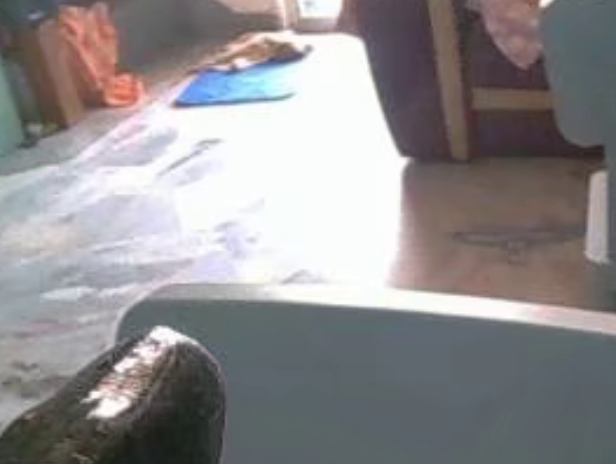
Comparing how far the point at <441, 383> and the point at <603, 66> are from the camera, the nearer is the point at <441, 383>.
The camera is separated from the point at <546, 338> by 46.9cm.
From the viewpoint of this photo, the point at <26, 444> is 7.6cm away.
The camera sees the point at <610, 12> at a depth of 99.8cm.
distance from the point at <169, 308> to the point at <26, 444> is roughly 49.2cm
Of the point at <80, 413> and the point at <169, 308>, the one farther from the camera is the point at <169, 308>.
